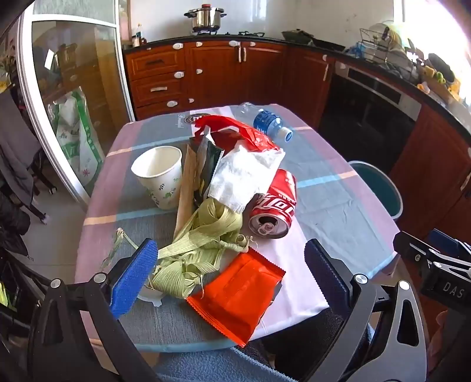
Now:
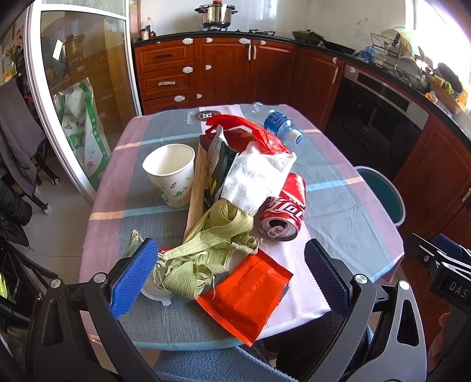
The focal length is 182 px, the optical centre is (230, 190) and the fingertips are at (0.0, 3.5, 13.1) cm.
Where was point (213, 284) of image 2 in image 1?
[201, 283]
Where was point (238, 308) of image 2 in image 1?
[229, 308]
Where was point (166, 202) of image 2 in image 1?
[156, 204]
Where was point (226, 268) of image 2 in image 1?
[216, 267]
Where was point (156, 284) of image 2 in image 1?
[146, 285]
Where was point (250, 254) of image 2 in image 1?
[241, 252]
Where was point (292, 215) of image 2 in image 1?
[281, 211]
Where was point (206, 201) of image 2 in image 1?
[196, 201]
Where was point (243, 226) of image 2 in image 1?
[231, 224]
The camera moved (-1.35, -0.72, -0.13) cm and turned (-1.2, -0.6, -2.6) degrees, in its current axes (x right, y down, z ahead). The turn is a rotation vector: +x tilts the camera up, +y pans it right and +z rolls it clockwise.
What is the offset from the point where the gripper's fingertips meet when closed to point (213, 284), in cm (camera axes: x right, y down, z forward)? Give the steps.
Match in image 1: (201, 283)
Lens distortion: too large to triangulate
Depth ≈ 18.8 cm
Right of the camera ≈ -2.0 cm
Down from the camera ≈ 10.7 cm
Offset = (right, down, depth) − fingertips = (-2.0, 10.7, 18.8) − (0.0, 3.5, 13.1) = (-2.0, 7.2, 5.7) cm
Between the fingers? no
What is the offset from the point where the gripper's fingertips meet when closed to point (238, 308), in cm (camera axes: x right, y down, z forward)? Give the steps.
Match in image 1: (229, 308)
Lens distortion: too large to triangulate
Depth ≈ 16.5 cm
Right of the camera ≈ 0.8 cm
Down from the camera ≈ 12.6 cm
Offset = (right, down, depth) − fingertips = (0.8, 12.6, 16.5) − (0.0, 3.5, 13.1) = (0.8, 9.1, 3.4) cm
Between the fingers? no
